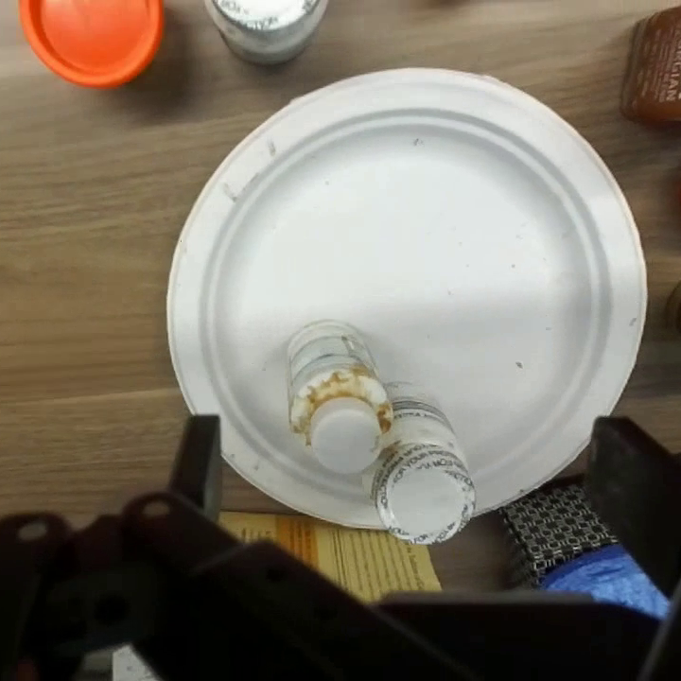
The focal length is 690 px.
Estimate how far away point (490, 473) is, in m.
0.348
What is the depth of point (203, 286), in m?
0.319
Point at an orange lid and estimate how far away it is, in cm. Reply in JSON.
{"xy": [95, 36], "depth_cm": 24.0}
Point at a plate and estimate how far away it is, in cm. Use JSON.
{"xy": [413, 211], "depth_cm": 32.2}
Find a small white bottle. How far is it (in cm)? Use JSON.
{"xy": [338, 395], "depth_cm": 26.4}
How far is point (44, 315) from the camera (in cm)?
33.9
